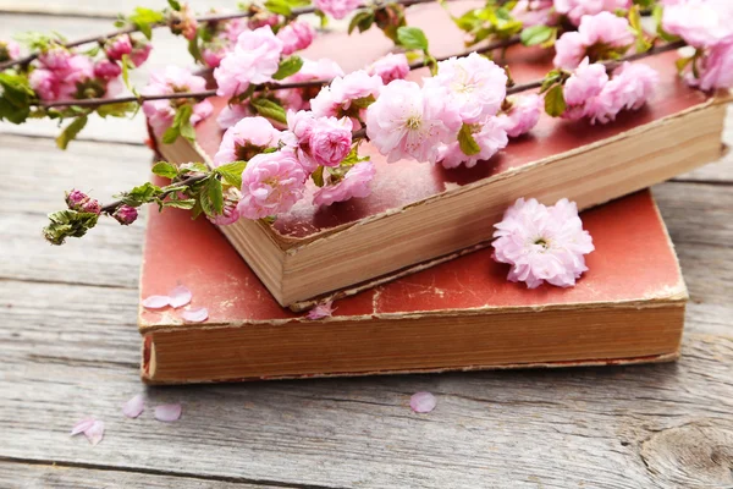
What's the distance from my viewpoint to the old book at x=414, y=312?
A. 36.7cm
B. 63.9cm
A
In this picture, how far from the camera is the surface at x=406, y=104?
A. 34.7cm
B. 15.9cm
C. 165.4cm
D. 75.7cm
A
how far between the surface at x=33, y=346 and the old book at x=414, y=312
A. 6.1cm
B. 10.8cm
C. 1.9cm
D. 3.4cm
B
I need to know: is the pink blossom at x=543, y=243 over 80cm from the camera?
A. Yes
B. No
B
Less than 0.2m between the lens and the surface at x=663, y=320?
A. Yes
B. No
B
